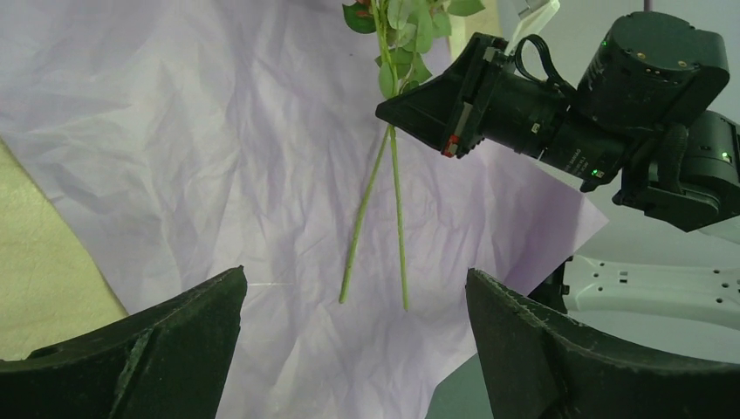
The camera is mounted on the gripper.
Horizontally in the image, is the green leaf near x=358, y=17 on the left or the right of the paper near x=191, y=130?

right

Would advancing the gripper 410 mm along its pointing direction carry the fingertips beyond the point level with the green leaf near x=358, y=17? (yes/no)

yes

In this photo, which way must the paper near x=191, y=130 travel vertically to reach the green leaf near x=358, y=17: up or down?

up

